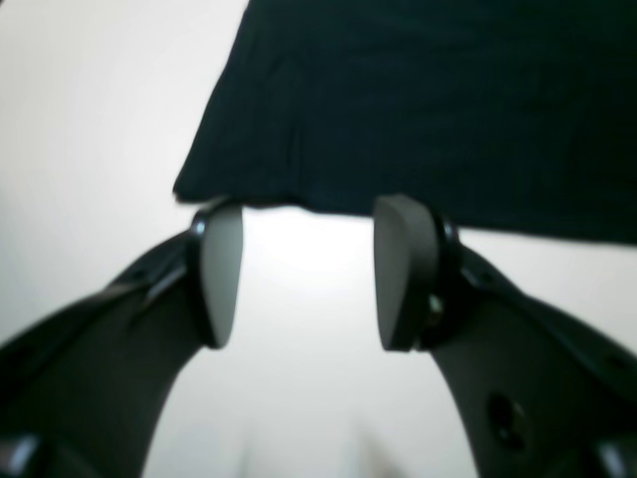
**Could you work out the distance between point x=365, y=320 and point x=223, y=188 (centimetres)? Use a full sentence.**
distance from point x=365, y=320 to point x=223, y=188 is roughly 12.9 centimeters

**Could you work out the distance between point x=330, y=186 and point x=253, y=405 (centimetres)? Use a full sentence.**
distance from point x=330, y=186 to point x=253, y=405 is roughly 13.9 centimeters

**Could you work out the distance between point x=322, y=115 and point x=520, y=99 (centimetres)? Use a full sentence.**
distance from point x=322, y=115 to point x=520, y=99 is roughly 14.1 centimeters

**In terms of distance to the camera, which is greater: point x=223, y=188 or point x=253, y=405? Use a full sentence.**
Between point x=223, y=188 and point x=253, y=405, the object deeper in the scene is point x=223, y=188.

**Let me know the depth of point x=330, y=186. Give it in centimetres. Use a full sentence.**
The distance between the lens and point x=330, y=186 is 24.0 centimeters.

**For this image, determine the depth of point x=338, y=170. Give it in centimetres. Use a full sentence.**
Measured from the camera, point x=338, y=170 is 24.6 centimeters away.

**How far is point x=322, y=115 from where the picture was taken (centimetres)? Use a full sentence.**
Seen from the camera, point x=322, y=115 lies at a depth of 26.8 centimeters.

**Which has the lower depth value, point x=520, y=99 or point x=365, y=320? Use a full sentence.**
Weighing point x=520, y=99 against point x=365, y=320 for camera distance, the nearer is point x=365, y=320.

